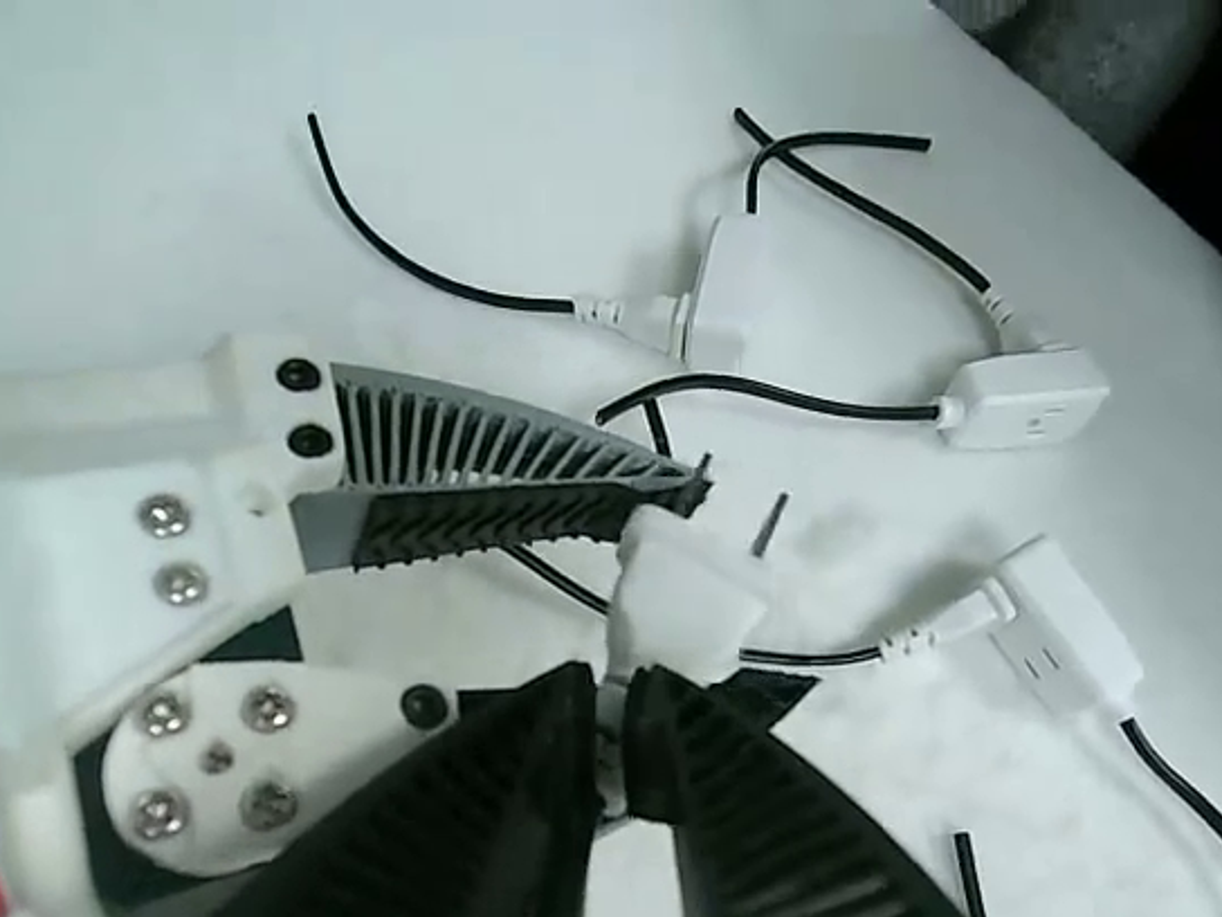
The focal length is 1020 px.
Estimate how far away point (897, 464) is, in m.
0.335
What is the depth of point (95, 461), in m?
0.108
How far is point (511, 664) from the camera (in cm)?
28.2
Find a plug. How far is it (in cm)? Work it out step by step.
Location: (1027, 398)
Endpoints: (942, 410), (1107, 389)
Apparent size = √((1107 − 942)² + (410 − 389)²) = 166 px
Real size ≈ 5.2 cm
Distance = focal length × real size / apparent size = 1020 × 5.2 / 166 = 32.0 cm
